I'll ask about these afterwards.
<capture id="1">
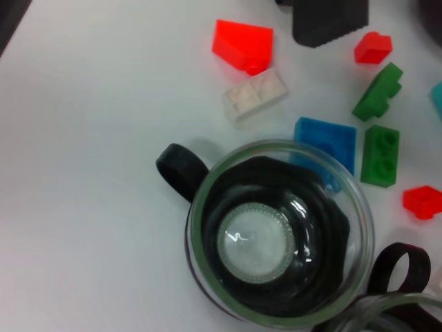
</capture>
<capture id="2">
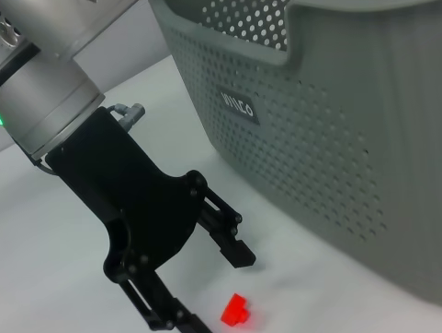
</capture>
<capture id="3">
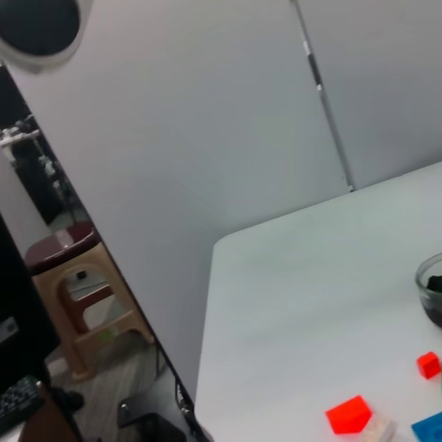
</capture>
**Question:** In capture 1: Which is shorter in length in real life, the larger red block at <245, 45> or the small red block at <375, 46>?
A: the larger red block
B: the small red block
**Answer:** B

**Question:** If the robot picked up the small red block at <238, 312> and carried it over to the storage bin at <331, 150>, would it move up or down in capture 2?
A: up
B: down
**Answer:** A

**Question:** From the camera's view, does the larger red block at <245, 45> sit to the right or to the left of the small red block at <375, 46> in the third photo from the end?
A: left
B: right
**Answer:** A

